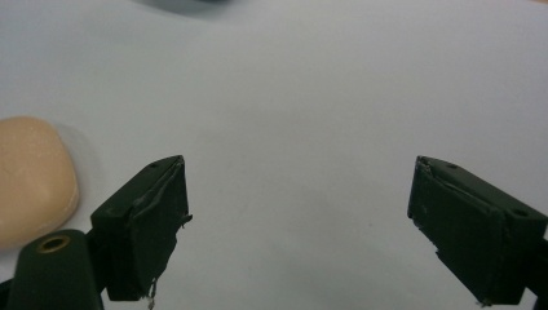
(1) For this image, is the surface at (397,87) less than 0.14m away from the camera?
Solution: no
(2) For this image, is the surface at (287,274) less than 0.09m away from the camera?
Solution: no
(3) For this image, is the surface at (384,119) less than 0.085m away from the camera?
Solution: no
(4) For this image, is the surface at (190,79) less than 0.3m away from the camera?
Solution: yes
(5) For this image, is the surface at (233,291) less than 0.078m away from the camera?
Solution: no
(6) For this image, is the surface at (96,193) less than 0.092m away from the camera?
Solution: no
